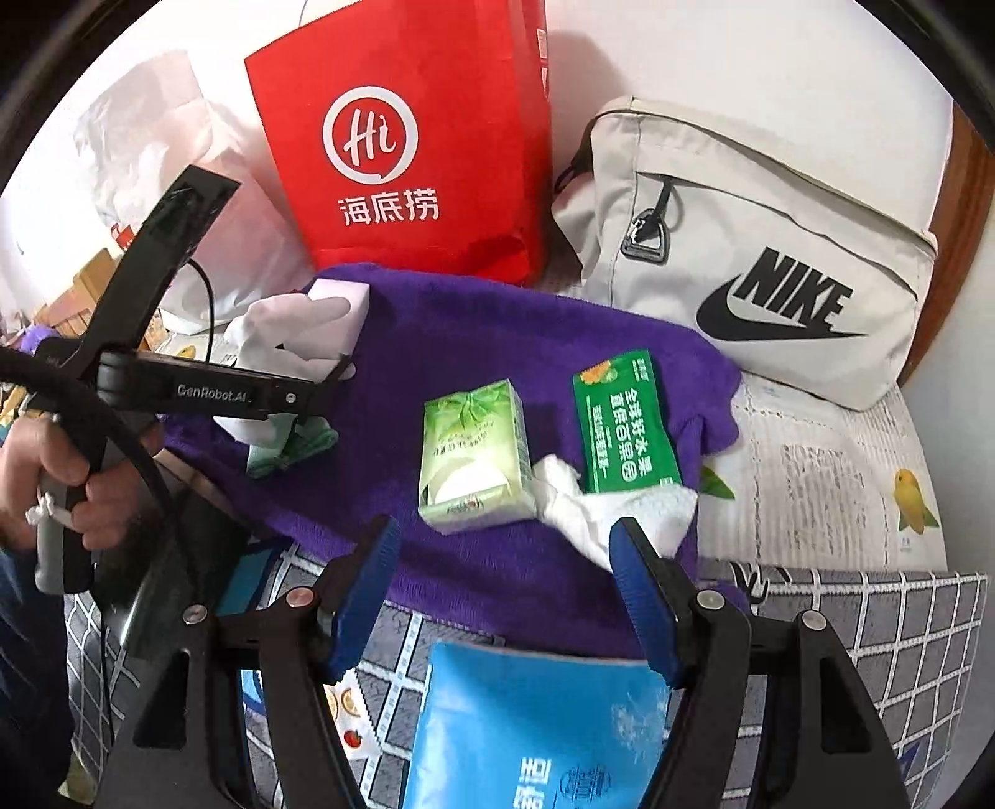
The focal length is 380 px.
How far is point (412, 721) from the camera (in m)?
0.141
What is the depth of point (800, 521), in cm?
18.4
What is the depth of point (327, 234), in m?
0.300
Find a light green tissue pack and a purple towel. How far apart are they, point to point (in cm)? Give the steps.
Light green tissue pack: pixel (474, 481), depth: about 18.0 cm
Purple towel: pixel (436, 335), depth: about 29.1 cm
Difference in the image plane: about 10.3 cm
Depth difference = 29.1 - 18.0 = 11.1 cm
Straight-line distance = sqrt(difference in the image plane^2 + depth difference^2) = sqrt(10.3^2 + 11.1^2) = 15.1 cm
